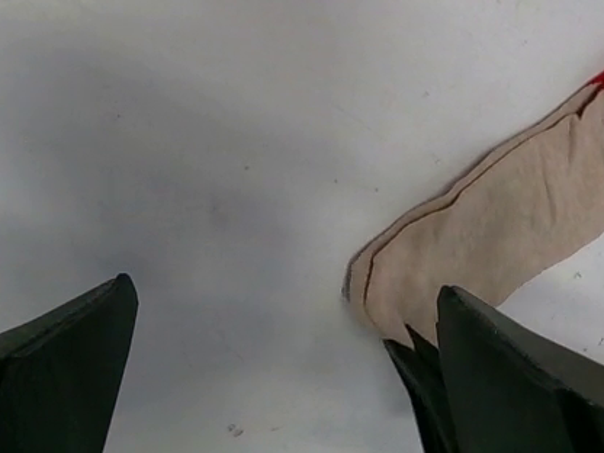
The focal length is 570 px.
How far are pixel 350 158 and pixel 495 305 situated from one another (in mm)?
139

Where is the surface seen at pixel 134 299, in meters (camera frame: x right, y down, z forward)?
(-0.044, 0.019, 0.151)

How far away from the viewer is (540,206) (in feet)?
1.04

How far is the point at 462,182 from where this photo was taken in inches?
11.22

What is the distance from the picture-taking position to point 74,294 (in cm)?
21.6

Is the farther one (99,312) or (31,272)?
(31,272)

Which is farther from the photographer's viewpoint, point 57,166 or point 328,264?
point 328,264

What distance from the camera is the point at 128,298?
0.14 meters

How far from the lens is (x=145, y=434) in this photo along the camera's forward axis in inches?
9.84

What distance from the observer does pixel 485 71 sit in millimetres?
270

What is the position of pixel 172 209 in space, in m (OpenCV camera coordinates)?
(-0.051, -0.007, 0.223)

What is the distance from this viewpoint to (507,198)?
303 mm

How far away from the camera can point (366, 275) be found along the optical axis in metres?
0.28

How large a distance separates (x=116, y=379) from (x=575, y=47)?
0.27 m

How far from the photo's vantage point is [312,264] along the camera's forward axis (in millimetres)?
261

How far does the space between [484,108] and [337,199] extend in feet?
0.29

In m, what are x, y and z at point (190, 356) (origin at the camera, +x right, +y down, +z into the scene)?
(-0.048, 0.057, 0.247)

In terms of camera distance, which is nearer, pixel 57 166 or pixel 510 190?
pixel 57 166

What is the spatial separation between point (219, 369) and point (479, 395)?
16.3 cm

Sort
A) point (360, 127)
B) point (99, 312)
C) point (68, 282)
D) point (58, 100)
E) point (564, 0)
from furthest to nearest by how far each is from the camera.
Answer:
point (564, 0), point (360, 127), point (68, 282), point (58, 100), point (99, 312)

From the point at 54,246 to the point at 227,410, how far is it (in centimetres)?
11.2

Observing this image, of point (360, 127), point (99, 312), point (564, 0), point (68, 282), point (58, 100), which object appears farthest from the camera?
point (564, 0)

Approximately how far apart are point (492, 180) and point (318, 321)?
4.59 inches
